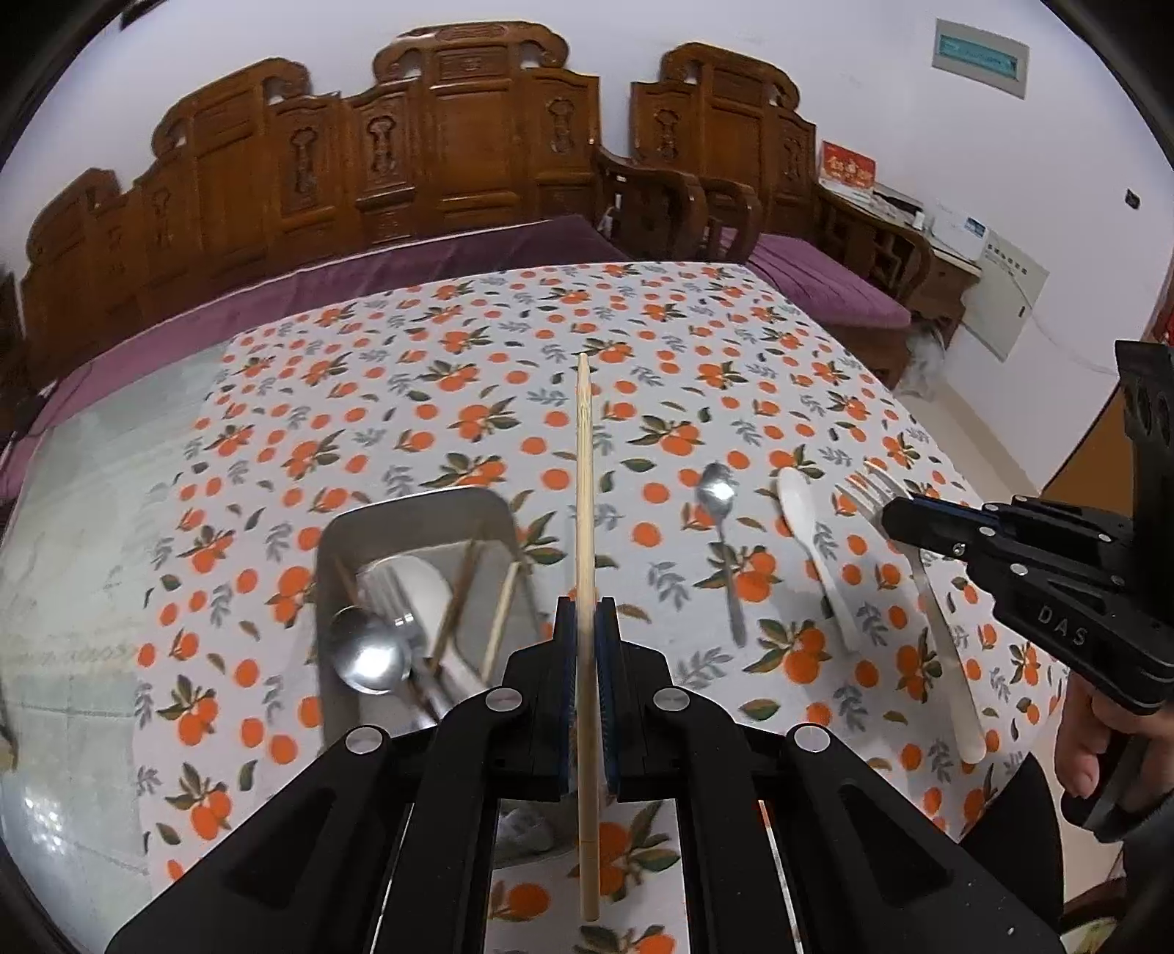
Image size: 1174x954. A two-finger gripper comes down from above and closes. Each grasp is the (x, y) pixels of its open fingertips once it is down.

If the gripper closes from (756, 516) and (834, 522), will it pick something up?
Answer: Yes

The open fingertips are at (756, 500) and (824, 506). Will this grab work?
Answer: Yes

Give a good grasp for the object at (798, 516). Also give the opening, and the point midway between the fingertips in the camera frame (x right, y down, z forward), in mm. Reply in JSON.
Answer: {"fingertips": [[765, 509], [820, 509]], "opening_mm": 53, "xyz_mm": [168, 8, 338]}

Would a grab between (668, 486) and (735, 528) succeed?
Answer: No

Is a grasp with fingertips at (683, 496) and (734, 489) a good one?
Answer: Yes

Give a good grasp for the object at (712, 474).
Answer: [[682, 492], [740, 493]]

